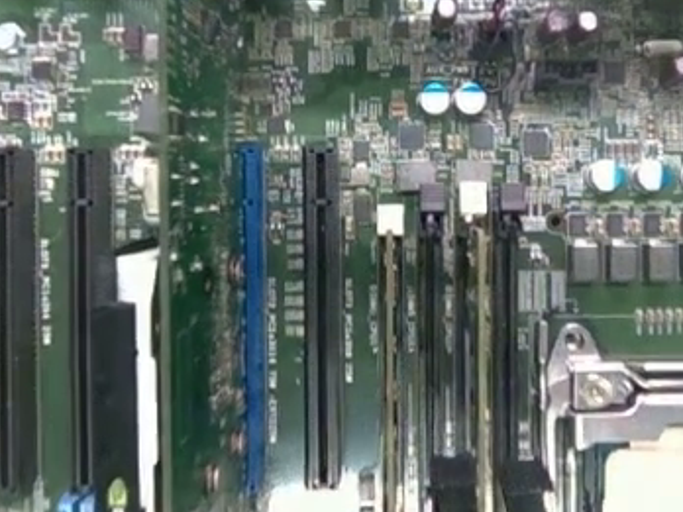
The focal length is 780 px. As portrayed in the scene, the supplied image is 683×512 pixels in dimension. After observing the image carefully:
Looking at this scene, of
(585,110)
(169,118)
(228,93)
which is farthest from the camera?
(585,110)

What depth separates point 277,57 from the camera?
0.21 m

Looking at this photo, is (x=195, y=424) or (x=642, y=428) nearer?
(x=195, y=424)

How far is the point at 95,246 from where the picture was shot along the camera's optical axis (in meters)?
0.21

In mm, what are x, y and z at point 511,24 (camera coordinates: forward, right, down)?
(189, 43, -58)

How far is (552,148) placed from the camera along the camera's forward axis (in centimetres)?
20.5

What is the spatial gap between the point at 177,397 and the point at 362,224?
0.254ft

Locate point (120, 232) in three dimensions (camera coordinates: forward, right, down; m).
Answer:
(0.217, -0.058, -0.007)

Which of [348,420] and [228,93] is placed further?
[348,420]

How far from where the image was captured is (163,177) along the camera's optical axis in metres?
0.14

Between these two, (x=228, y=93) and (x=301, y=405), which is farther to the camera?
(x=301, y=405)

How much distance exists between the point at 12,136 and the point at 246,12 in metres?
0.07

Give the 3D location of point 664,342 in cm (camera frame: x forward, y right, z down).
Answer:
(20.6, 8.8, 2.4)

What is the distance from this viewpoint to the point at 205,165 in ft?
0.54

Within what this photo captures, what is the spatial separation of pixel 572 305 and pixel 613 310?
0.01 m

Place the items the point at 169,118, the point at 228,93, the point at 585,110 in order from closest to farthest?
the point at 169,118, the point at 228,93, the point at 585,110

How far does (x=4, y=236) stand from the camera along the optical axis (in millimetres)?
213

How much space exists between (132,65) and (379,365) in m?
0.10

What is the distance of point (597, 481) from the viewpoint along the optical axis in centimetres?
20.7

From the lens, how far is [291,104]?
0.21 meters

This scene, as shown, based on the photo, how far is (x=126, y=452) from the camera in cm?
14.8

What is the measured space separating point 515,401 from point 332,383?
49 mm

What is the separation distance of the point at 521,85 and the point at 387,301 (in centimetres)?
6.8
